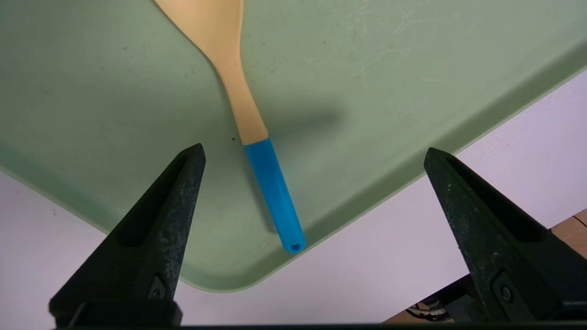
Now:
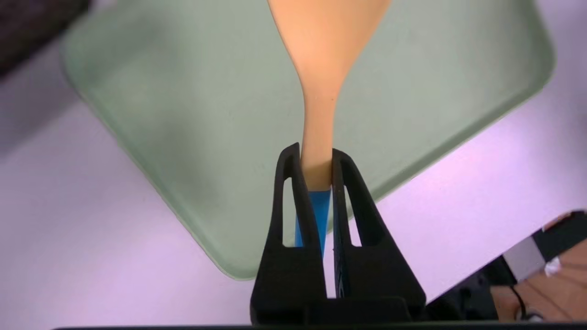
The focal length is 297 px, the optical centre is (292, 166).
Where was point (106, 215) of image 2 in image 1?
out of view
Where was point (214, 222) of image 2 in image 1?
hidden
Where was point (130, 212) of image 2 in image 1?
[27, 227]
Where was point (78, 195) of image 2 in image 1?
out of view
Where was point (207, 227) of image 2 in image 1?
hidden
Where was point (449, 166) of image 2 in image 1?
[536, 104]
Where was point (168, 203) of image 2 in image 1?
[83, 209]
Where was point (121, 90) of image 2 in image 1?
out of view
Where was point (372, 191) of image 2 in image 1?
[409, 155]
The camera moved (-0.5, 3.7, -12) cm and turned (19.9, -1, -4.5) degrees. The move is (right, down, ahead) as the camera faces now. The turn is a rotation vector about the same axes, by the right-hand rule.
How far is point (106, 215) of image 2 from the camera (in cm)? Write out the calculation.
Same point in image 1: out of view, so can't triangulate
Estimated depth ≈ 27.0 cm
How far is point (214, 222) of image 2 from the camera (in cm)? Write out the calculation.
Same point in image 1: hidden, so can't triangulate
Estimated depth ≈ 27.9 cm
